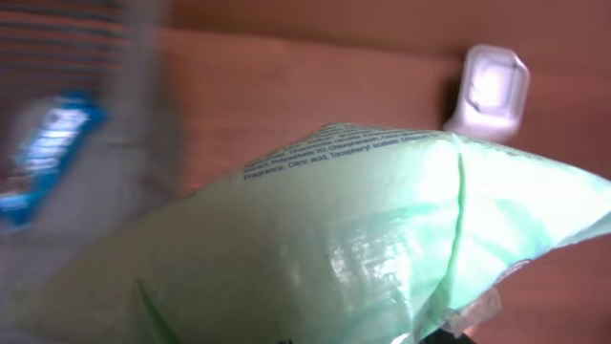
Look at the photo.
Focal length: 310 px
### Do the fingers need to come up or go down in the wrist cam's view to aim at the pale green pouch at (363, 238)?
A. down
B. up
B

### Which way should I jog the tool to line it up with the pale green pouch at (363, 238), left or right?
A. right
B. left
A

